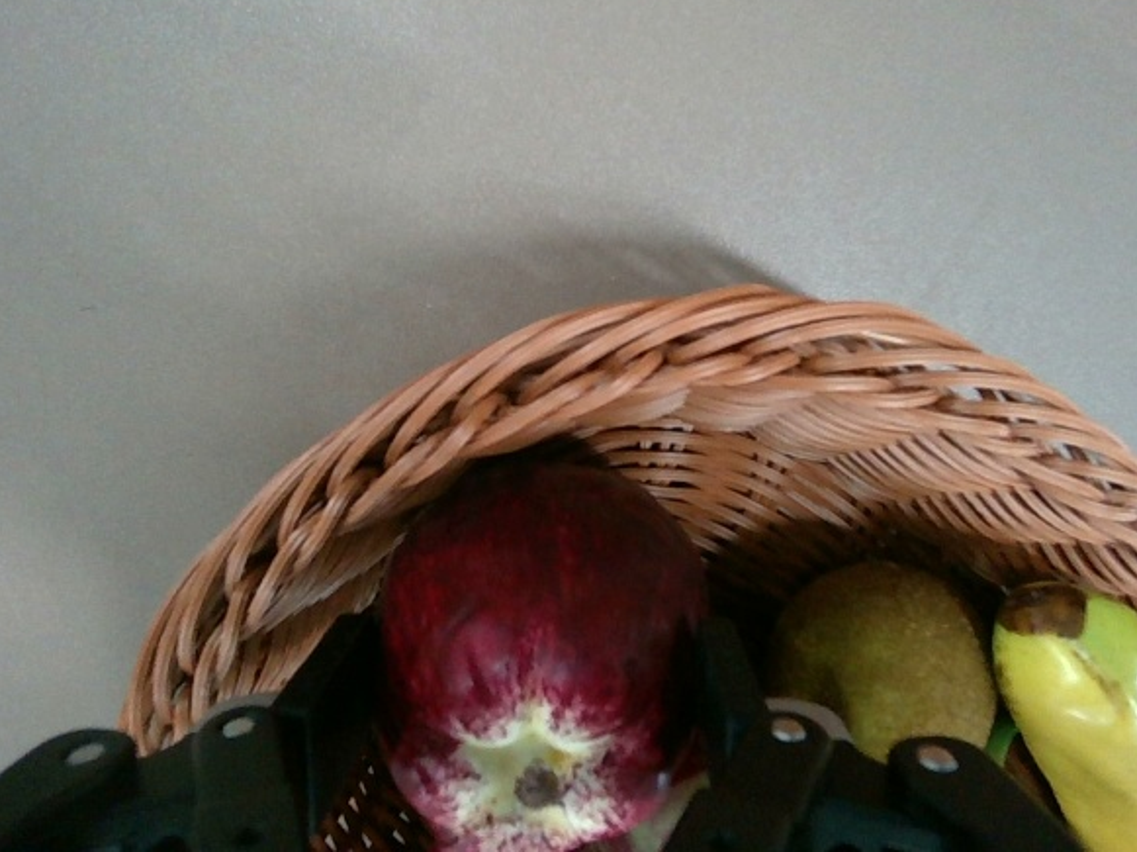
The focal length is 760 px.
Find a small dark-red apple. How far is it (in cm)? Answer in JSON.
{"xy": [537, 666], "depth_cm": 12.0}
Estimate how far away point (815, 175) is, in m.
0.192
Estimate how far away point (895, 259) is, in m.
0.200
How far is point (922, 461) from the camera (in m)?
0.167
